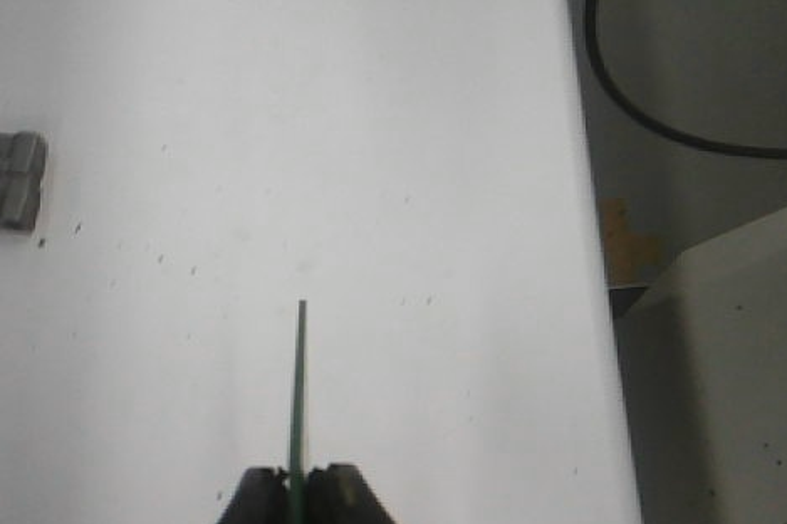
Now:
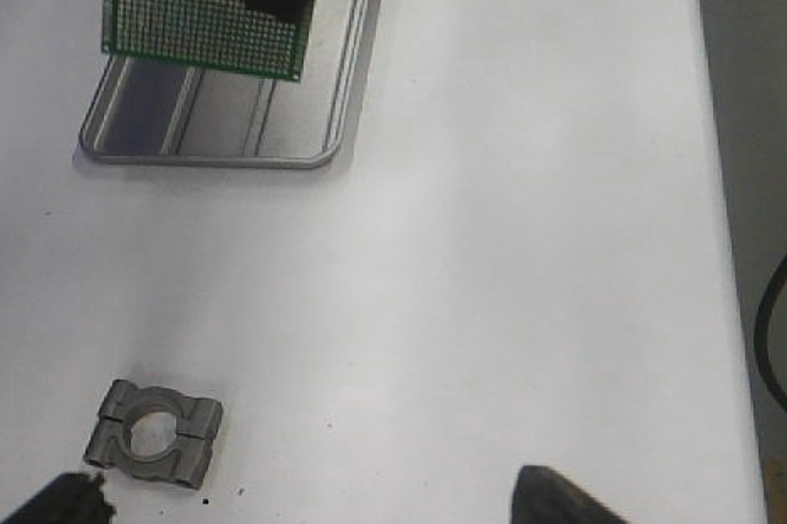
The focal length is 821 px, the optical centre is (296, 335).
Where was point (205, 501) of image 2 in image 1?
[41, 242]
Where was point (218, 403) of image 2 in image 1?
[40, 138]
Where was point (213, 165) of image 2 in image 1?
out of view
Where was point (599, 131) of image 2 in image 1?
out of view
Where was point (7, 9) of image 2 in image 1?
out of view
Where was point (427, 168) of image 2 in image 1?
out of view
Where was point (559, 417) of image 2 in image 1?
[396, 109]
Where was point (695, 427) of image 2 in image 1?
[526, 101]
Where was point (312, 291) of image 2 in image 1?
[128, 9]
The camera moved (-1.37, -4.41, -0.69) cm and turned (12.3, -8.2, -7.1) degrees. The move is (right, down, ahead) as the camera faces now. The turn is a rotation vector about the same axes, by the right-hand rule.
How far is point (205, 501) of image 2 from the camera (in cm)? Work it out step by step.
Same point in image 1: (41, 242)
Lens distortion: small
Without the rotation = (41, 242) rotated by (-12.3, 8.2, 7.1) degrees = (168, 396)
Shift in y = 396 - 501 = -105 px
Pixels from centre = 396 - 335 = 61 px
Depth = (focal length * move down - pixels from centre * move ahead) / shift = (821 * (-4.41) - 61 * (-0.69)) / (-105) = (-3620.61 - (-42.09)) / (-105) = -3578.52 / (-105) = 34.1 cm
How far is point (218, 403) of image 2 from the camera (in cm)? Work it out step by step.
Same point in image 1: (40, 138)
Lens distortion: small
Without the rotation = (40, 138) rotated by (-12.3, 8.2, 7.1) degrees = (184, 300)
Shift in y = 300 - 403 = -103 px
Pixels from centre = 300 - 335 = -35 px
Depth = (focal length * move down - pixels from centre * move ahead) / shift = (821 * (-4.41) - (-35) * (-0.69)) / (-103) = (-3620.61 - 24.15) / (-103) = -3644.76 / (-103) = 35.4 cm
